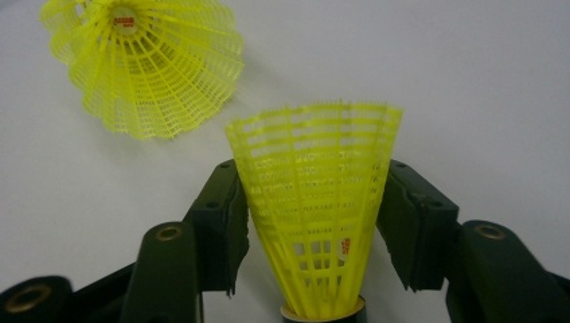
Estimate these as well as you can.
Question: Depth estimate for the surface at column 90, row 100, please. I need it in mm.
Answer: 106 mm

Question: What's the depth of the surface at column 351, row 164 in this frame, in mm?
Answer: 79 mm

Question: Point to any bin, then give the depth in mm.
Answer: I can't find the bin in this picture.

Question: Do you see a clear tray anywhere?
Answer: nope

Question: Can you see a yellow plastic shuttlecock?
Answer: yep

